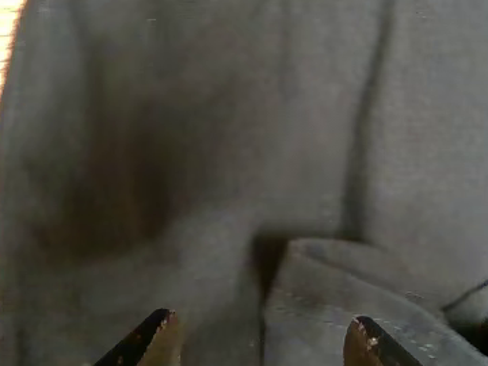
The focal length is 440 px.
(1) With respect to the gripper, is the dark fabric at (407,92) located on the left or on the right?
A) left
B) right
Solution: B) right
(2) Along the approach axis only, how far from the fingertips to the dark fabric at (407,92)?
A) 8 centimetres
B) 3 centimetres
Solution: A) 8 centimetres
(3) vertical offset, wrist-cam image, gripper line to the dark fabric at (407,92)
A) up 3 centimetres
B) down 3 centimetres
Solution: A) up 3 centimetres
